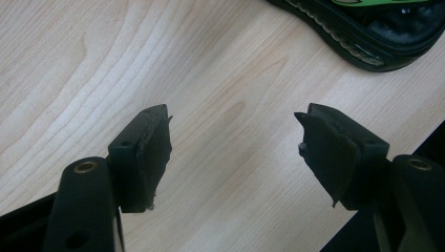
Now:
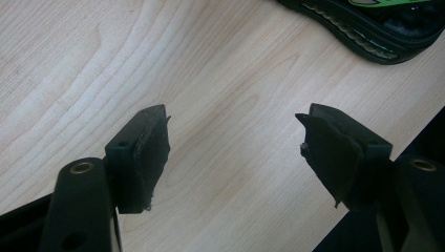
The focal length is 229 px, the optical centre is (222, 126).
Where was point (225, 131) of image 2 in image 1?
[209, 140]
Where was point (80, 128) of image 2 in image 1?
[67, 137]
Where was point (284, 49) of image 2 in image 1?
[272, 54]
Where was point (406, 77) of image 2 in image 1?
[408, 79]
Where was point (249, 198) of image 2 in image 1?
[235, 210]
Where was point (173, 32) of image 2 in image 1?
[157, 39]
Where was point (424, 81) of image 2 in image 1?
[429, 83]
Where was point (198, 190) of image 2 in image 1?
[183, 200]
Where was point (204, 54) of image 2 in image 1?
[187, 60]
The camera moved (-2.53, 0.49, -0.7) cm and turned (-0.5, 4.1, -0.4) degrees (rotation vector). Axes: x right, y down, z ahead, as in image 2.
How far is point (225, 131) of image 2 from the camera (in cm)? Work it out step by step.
In image 1: (209, 140)
Lens distortion: small
Corrected for the turn = (209, 140) rotated by (0.5, -4.1, 0.4) degrees = (192, 138)
Parallax in x = 192 - 225 = -33 px
Pixels from centre = 192 - 222 = -30 px
Depth = (focal length · move right - pixels from centre · move ahead) / parallax = (229 · (-2.53) - (-30) · (-0.7)) / (-33) = (-579.37 - 21) / (-33) = -600.37 / (-33) = 18.2 cm
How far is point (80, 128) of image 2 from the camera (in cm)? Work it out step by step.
In image 1: (67, 137)
Lens distortion: small
Corrected for the turn = (67, 137) rotated by (0.5, -4.1, 0.4) degrees = (42, 134)
Parallax in x = 42 - 80 = -38 px
Pixels from centre = 42 - 222 = -180 px
Depth = (focal length · move right - pixels from centre · move ahead) / parallax = (229 · (-2.53) - (-180) · (-0.7)) / (-38) = (-579.37 - 126) / (-38) = -705.37 / (-38) = 18.6 cm
